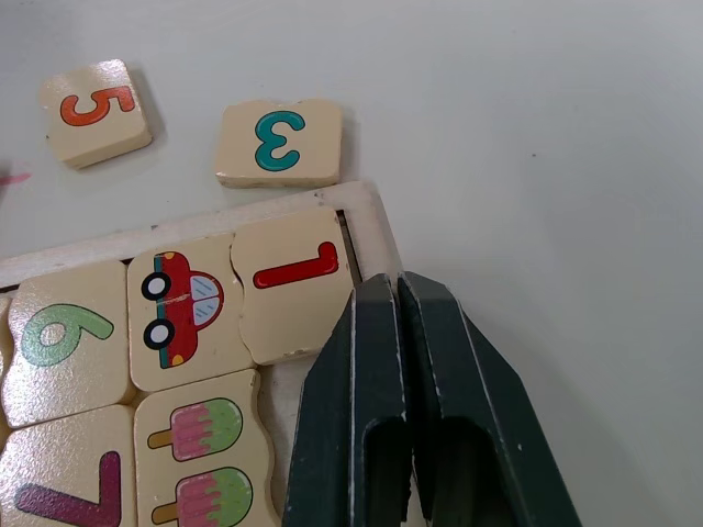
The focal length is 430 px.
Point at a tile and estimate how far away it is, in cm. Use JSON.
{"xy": [275, 145], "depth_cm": 12.0}
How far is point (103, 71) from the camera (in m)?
0.135
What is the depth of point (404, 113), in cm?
12.7
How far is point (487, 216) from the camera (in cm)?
11.2
